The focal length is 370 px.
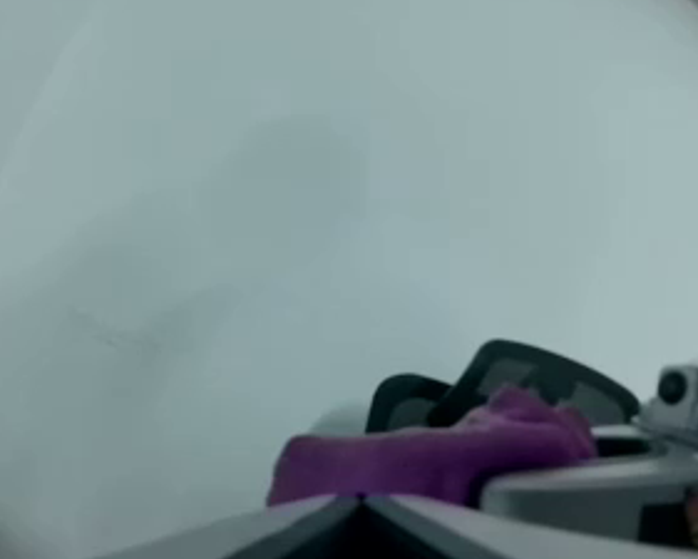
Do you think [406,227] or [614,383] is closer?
[614,383]

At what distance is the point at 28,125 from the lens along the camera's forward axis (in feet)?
2.160

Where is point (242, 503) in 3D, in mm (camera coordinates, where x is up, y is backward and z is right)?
(-467, -680, -224)

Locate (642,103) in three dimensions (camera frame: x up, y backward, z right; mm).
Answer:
(590, -988, 947)

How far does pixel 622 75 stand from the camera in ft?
3.205

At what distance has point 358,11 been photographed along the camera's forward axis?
819 millimetres

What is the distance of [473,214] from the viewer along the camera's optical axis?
0.831 meters

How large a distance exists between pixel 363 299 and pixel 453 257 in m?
0.225

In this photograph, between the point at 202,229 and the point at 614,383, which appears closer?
the point at 614,383

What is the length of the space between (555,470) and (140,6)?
3.624 ft

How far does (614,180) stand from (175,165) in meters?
1.139

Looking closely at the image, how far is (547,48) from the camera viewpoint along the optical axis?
920mm

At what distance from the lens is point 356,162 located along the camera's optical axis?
0.790m

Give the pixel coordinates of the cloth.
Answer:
(438, 450)

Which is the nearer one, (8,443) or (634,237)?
(8,443)

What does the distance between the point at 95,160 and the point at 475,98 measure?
88.3 centimetres

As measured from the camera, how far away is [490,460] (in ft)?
0.423

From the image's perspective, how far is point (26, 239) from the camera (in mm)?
649
